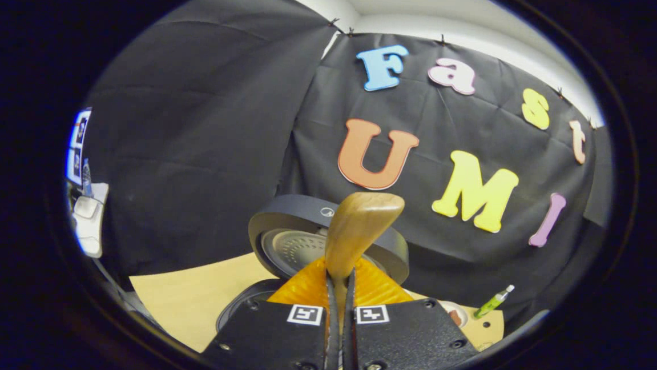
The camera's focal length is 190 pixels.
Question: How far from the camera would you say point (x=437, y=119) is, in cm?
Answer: 62.4 centimeters

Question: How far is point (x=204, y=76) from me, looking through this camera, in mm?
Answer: 593 millimeters

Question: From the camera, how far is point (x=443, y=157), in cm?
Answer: 63.7 centimeters

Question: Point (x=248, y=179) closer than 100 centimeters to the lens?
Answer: yes

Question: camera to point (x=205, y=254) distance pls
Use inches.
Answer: 35.7 inches

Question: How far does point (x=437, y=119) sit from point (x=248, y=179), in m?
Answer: 0.903 meters

